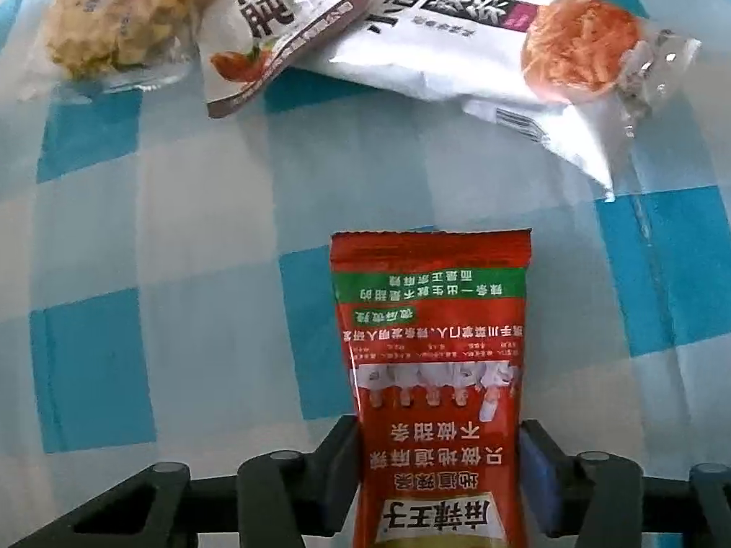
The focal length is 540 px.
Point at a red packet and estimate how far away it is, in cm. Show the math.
Position in the image: (430, 311)
Opposite edges: (356, 408), (518, 406)
Span in pixels = sqrt((518 - 356)**2 + (408 - 406)**2) = 162 px
Real span ~ 4.3 cm
Depth = focal length * real span / span in pixels = 540 * 4.3 / 162 = 14.3 cm
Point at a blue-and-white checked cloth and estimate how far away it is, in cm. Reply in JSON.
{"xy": [118, 298], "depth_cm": 16.8}
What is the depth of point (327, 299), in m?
0.17
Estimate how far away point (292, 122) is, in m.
0.18
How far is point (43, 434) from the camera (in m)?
0.16
